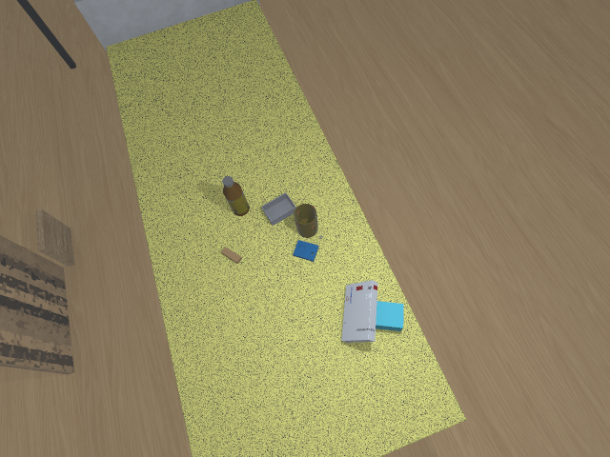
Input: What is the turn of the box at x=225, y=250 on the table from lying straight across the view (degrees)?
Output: 33 deg
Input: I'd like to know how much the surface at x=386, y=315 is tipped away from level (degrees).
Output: 0 deg
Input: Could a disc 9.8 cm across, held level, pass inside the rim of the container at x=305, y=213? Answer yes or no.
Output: No
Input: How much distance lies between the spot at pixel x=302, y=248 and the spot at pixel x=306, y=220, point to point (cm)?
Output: 9.3 cm
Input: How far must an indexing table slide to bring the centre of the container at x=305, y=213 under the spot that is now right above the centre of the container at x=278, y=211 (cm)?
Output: 10.8 cm
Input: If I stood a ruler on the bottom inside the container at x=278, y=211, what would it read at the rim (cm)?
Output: 3.0 cm
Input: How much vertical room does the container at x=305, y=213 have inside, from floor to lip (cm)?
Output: 9.2 cm
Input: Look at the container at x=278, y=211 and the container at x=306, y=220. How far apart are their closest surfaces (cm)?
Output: 3.5 cm
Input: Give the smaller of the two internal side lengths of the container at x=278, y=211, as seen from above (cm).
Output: 5.8 cm
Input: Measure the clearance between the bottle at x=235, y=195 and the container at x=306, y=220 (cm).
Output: 16.7 cm
